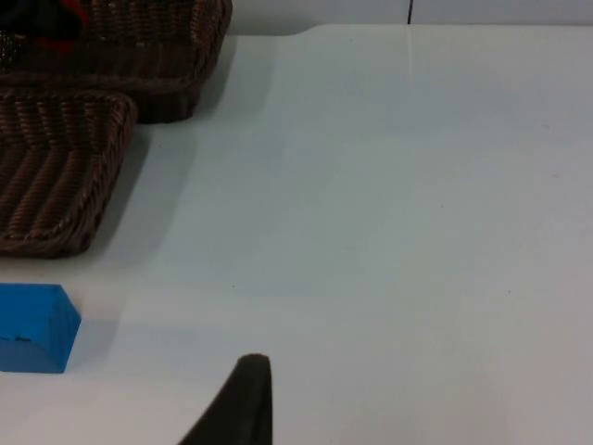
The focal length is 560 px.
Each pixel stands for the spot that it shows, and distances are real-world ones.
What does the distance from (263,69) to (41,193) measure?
11.54 inches

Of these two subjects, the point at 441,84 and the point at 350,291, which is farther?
the point at 441,84

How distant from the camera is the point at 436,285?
468 millimetres

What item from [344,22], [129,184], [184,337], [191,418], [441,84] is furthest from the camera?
[344,22]

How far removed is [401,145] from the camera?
0.58 m

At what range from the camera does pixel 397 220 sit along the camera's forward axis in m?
0.52

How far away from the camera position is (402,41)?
704 mm

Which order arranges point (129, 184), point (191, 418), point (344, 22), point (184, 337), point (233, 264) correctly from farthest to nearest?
point (344, 22), point (129, 184), point (233, 264), point (184, 337), point (191, 418)

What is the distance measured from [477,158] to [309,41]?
0.912 feet

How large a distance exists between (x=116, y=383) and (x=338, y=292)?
18.6 centimetres

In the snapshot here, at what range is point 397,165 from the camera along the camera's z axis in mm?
562

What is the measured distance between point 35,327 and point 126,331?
0.233 feet

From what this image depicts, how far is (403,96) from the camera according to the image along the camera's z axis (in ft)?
2.08

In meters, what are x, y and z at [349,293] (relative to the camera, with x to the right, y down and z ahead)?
(0.045, 0.045, 0.466)

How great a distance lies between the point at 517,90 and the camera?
63.2 cm

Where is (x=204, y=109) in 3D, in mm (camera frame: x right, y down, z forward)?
(-102, -144, 632)

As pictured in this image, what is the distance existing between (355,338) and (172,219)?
8.16 inches

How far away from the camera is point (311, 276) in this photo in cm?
47.9

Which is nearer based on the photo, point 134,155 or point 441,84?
point 134,155

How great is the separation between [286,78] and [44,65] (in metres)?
0.29

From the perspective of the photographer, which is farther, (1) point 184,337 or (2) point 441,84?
(2) point 441,84

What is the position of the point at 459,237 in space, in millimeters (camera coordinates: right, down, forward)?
(144, -1, 500)

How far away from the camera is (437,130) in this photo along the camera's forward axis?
59.4 centimetres
